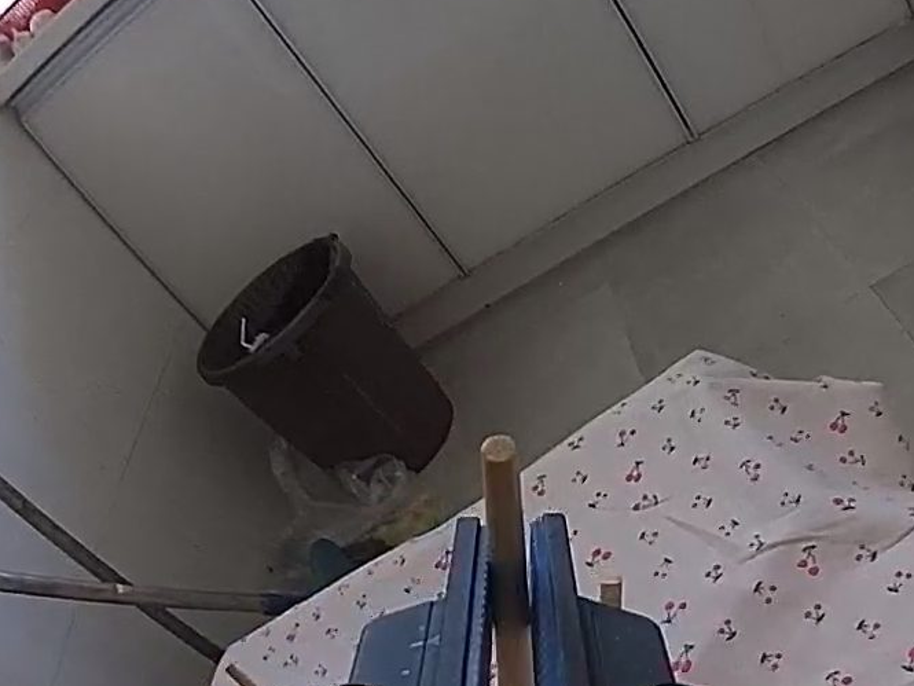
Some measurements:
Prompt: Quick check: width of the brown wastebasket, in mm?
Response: 212

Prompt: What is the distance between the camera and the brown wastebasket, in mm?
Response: 1007

